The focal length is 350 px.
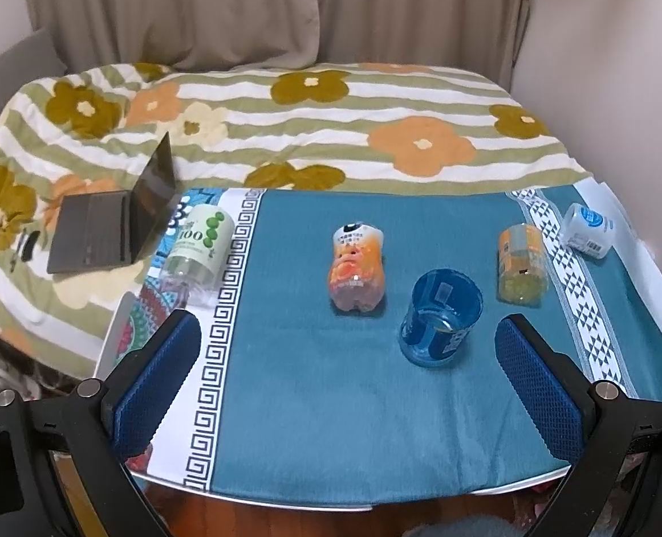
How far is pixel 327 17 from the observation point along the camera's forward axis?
115.8 centimetres

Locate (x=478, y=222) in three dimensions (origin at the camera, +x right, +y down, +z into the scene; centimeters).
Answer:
(20.7, -6.1, 46.2)

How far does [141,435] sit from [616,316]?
50.7 centimetres

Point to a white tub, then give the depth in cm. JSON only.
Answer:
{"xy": [587, 230], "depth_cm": 38.1}

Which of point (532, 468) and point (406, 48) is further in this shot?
point (406, 48)

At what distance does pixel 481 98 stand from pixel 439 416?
114.0 centimetres

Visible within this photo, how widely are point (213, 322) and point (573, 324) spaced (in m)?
0.424

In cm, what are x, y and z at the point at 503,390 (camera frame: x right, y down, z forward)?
(17.3, 13.3, 31.8)

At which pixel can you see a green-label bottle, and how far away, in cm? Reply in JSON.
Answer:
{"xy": [196, 246], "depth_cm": 36.3}

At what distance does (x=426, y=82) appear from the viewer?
3.542 ft

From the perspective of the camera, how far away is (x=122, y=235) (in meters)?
0.709

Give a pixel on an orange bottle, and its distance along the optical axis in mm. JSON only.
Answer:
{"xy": [357, 266], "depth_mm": 348}

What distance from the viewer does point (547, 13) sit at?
885mm

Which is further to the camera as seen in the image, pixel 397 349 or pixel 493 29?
pixel 493 29

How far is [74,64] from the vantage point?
1.081 meters

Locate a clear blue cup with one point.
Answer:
(440, 318)

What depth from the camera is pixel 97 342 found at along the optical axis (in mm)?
590

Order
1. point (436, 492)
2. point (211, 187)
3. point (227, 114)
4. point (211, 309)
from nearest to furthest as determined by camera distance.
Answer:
point (436, 492)
point (211, 309)
point (211, 187)
point (227, 114)

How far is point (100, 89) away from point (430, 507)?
153.8 cm

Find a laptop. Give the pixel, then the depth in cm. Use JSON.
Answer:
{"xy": [115, 217], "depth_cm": 74.4}

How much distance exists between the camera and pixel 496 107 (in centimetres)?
102.0

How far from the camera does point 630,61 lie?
598 mm

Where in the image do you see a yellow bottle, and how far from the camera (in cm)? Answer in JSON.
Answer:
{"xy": [521, 263], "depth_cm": 34.7}
